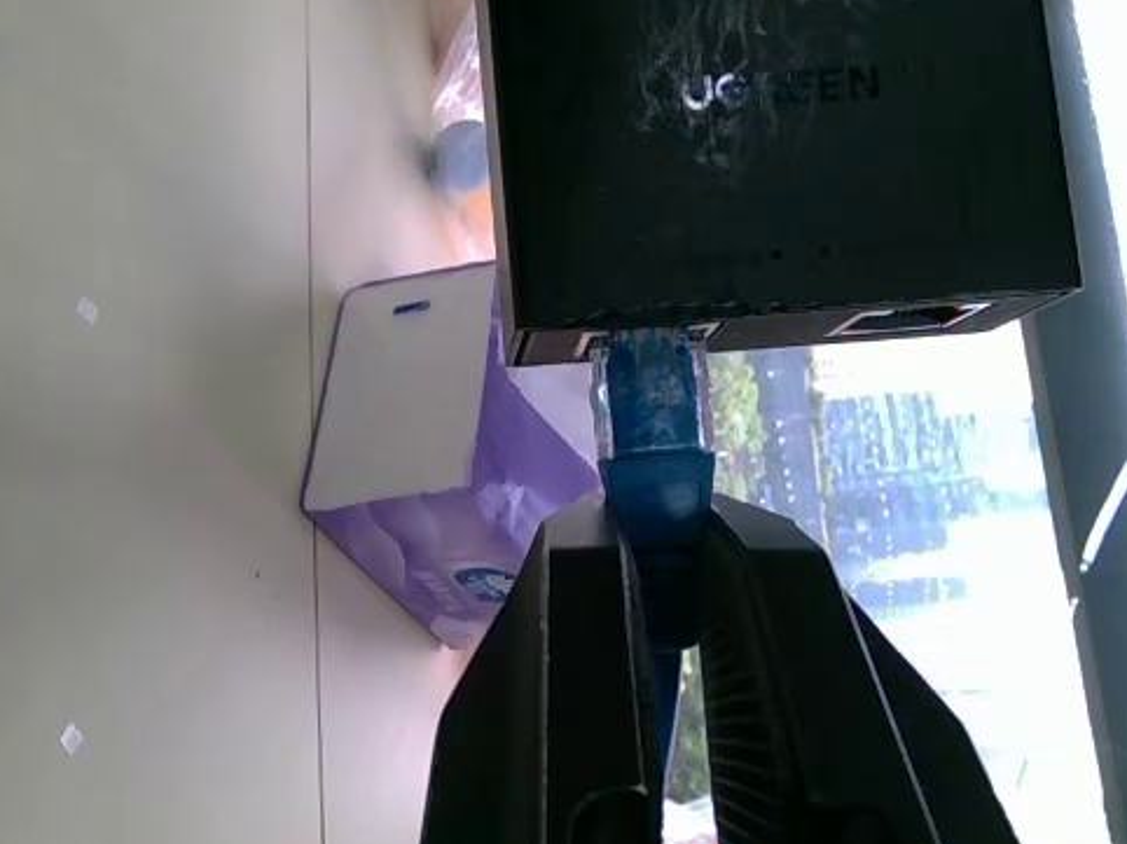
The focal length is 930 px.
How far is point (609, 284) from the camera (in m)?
0.08
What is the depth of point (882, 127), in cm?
8.4
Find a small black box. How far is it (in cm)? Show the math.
Pixel: (772, 115)
Opposite edges: (491, 135), (1053, 94)
Span in the image = √((1053 − 491)² + (135 − 94)²) = 563 px
Real span ≈ 5.1 cm
Depth = focal length × real span ÷ span in the image = 930 × 5.1 ÷ 563 = 8.4 cm
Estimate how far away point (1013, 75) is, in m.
0.08
